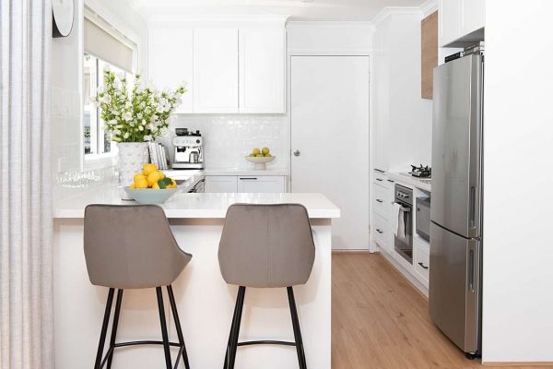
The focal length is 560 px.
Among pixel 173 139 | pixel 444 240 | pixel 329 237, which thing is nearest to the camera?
pixel 329 237

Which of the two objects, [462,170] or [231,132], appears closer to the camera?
[462,170]

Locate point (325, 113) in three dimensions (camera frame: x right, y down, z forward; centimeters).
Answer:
(56, -81, 643)

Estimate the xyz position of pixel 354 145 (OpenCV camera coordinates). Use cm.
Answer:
(89, -45, 646)

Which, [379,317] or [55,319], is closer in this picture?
[55,319]

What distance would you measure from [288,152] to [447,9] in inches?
113

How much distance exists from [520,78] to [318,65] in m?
3.42

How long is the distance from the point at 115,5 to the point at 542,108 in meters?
3.23

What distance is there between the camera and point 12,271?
7.50 ft

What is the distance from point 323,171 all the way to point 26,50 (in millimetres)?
4453

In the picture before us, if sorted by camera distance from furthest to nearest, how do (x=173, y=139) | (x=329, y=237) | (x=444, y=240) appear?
(x=173, y=139) → (x=444, y=240) → (x=329, y=237)

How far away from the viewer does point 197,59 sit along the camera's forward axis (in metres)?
5.92

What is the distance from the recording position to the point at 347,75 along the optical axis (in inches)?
253

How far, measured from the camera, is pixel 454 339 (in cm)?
344

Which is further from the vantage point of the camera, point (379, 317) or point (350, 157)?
point (350, 157)

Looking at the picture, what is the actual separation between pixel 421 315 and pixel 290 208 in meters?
2.20

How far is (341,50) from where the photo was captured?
6.39 metres

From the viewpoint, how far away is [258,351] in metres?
2.93

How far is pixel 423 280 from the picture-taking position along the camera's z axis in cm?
452

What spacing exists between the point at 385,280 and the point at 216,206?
287cm

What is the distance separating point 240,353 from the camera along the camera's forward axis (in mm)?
2926

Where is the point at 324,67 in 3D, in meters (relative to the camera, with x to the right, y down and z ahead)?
(0.55, -1.33, 6.41)

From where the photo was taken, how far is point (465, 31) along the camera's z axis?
350 centimetres
